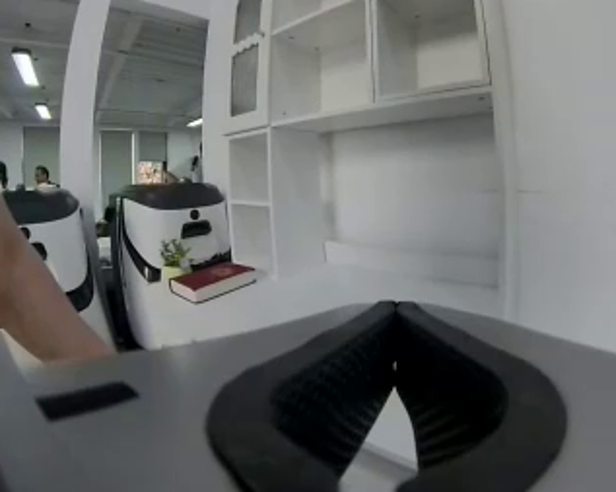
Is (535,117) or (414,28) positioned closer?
(535,117)

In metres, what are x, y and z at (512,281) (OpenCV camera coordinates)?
(0.440, 0.102, 0.562)

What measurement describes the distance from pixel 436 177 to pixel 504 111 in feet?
1.191

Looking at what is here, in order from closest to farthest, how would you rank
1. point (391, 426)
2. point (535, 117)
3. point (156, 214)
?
point (391, 426) < point (535, 117) < point (156, 214)

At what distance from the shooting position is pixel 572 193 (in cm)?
54.0

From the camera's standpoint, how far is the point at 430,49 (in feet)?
2.288

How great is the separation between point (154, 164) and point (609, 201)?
7407 millimetres

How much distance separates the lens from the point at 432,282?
33.14 inches

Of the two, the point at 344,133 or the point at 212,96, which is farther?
the point at 212,96

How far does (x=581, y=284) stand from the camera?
0.575 metres

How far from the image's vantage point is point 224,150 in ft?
6.024

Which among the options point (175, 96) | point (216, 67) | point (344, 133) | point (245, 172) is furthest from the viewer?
point (175, 96)

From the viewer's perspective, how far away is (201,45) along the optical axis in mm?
2604

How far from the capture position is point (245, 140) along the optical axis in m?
1.153

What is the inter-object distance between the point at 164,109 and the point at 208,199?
185.99 inches

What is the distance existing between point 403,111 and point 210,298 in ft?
2.481

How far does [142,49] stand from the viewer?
2.605 metres

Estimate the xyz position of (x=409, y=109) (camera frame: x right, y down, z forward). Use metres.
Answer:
(0.242, -0.336, 0.644)

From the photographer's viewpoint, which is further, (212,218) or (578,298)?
(212,218)

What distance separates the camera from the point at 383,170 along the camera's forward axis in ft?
3.168

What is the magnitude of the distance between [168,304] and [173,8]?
2.162 m

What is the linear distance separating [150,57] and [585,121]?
3.886 metres

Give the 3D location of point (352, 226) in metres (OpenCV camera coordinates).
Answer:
(0.168, -0.071, 1.130)
